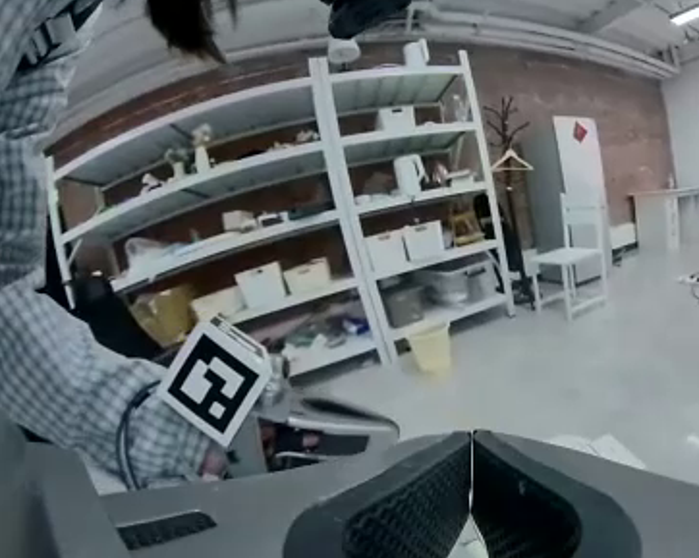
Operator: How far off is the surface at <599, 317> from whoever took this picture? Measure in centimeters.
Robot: The camera is separated from the surface at <599, 317> by 141.8 centimeters.
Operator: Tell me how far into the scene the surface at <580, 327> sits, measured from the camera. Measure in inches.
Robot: The surface at <580, 327> lies at roughly 55.7 inches from the camera.
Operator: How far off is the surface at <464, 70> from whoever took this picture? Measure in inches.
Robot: The distance from the camera to the surface at <464, 70> is 66.9 inches.
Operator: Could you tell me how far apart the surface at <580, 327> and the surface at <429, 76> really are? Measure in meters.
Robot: The distance from the surface at <580, 327> to the surface at <429, 76> is 1.994 meters.
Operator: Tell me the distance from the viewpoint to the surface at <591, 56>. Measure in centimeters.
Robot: Relative to the camera, the surface at <591, 56> sits at a depth of 216.1 centimeters.
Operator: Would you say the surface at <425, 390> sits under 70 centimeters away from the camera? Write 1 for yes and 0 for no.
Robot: 0
